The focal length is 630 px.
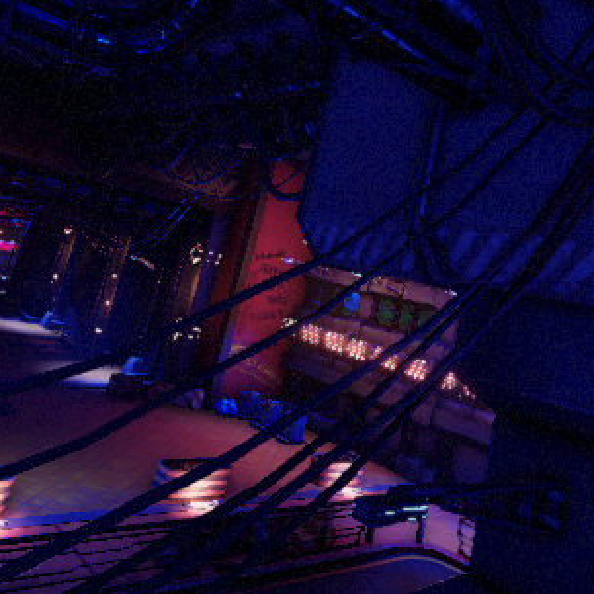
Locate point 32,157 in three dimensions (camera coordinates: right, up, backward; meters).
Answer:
(-10.73, 5.95, -26.36)

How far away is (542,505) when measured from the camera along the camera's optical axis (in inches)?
294

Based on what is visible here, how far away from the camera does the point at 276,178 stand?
31782 mm

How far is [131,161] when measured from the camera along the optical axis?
1144 inches

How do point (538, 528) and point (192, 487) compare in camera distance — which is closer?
point (538, 528)

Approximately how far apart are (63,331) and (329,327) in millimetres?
19081

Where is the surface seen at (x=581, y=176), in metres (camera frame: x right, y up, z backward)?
(1.51, 0.64, -3.11)

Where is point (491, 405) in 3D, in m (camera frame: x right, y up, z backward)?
(2.46, -1.29, -7.98)

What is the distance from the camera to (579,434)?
279 inches

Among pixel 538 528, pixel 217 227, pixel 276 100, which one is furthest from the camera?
pixel 217 227

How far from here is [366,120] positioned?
1081 centimetres

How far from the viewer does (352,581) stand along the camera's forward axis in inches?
698

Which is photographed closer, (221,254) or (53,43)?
(53,43)

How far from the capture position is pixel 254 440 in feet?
6.77

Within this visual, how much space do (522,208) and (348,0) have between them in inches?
115

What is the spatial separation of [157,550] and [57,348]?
3901cm

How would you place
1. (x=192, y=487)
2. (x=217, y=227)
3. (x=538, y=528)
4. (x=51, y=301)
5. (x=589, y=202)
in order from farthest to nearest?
(x=51, y=301) > (x=217, y=227) > (x=192, y=487) > (x=538, y=528) > (x=589, y=202)

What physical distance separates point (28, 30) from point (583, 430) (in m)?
11.0

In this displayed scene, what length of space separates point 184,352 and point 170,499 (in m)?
13.5

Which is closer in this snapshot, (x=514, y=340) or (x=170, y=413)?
(x=514, y=340)

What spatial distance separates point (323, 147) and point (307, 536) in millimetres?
11402

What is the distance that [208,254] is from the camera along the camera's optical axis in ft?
107

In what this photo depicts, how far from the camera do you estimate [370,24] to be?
569 centimetres
